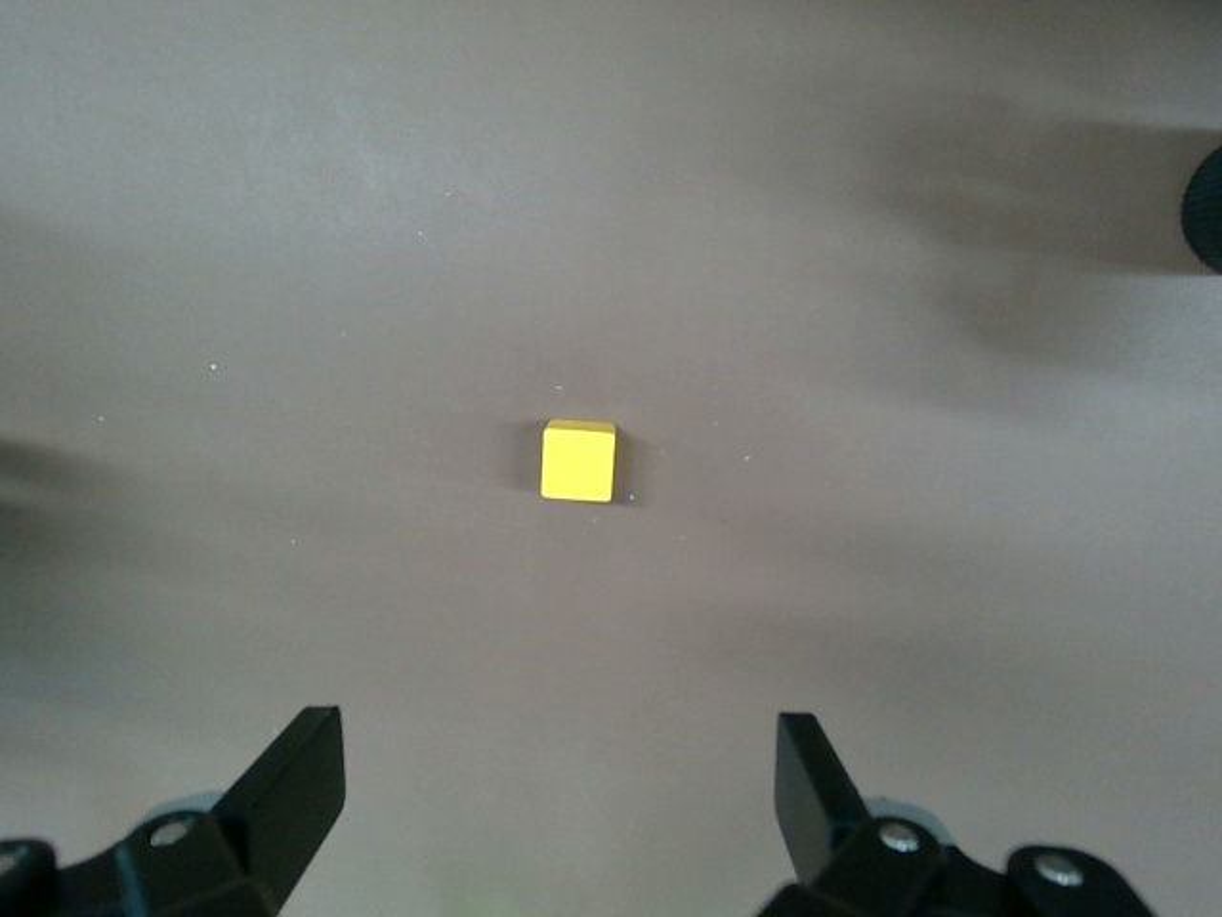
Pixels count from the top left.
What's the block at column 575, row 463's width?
52 millimetres
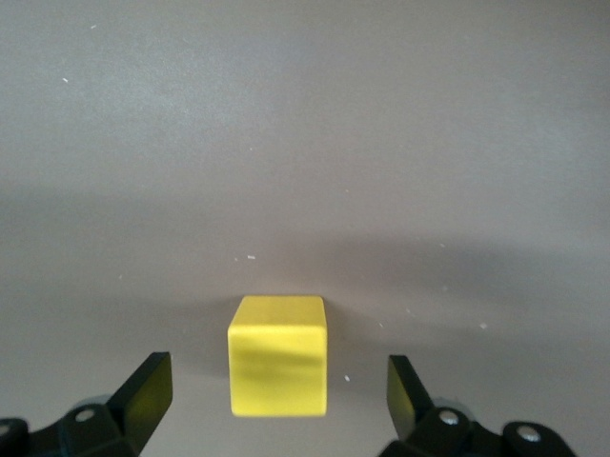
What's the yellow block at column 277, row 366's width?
50 millimetres
